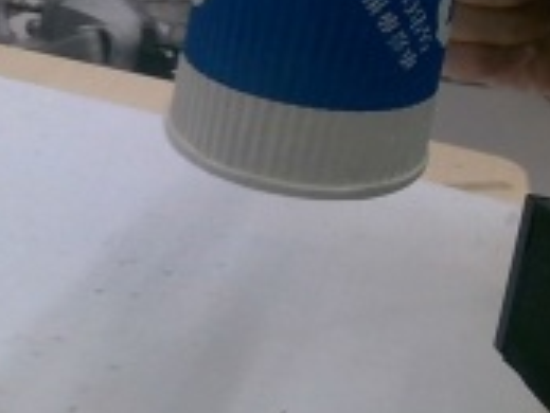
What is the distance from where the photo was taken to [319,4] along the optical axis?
0.17 metres

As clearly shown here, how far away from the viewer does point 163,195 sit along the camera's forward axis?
460 millimetres

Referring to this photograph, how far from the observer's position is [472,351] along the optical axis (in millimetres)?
384

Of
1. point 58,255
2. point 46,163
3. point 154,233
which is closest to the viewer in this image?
point 58,255

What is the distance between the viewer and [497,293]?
1.425 ft

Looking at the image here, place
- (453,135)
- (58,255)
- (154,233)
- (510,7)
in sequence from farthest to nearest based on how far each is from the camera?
(453,135) > (154,233) > (58,255) > (510,7)

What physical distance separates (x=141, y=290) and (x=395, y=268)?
0.16m

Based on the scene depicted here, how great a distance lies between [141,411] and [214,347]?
0.06 metres

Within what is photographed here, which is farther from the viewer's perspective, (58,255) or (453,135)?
(453,135)

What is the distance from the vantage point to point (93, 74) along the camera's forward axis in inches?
24.97

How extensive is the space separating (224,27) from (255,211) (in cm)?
29.2

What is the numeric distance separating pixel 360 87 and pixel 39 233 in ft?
0.91

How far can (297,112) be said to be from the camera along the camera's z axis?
0.17m

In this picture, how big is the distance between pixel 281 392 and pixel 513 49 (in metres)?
0.17

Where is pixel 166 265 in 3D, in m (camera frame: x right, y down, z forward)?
(-0.063, 0.034, 0.395)

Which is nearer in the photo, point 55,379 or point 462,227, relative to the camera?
point 55,379

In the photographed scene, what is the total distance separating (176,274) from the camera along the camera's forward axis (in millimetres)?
389

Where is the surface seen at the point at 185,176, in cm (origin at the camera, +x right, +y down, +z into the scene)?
(-6.4, -2.1, 48.8)

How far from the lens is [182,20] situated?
2.78m

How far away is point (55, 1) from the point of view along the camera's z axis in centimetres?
203.9

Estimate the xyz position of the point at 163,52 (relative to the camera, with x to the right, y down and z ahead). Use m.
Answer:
(-0.330, -0.454, 2.014)

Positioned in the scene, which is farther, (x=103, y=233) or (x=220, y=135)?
(x=103, y=233)

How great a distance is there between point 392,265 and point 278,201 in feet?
0.29
